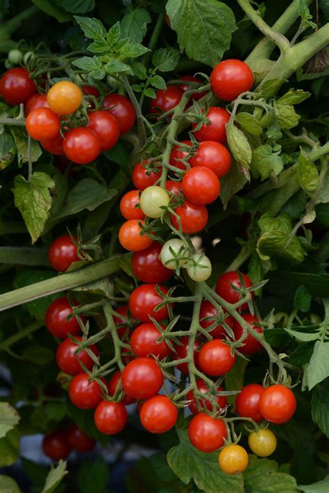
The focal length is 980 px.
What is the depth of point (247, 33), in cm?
66.4
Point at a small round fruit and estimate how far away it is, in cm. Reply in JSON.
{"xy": [158, 414], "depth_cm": 59.1}
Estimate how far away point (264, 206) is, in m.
0.664
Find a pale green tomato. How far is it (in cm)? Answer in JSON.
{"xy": [153, 201], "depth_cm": 57.2}
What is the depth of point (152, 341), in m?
0.606
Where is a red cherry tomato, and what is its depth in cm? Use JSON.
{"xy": [141, 378], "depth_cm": 59.6}
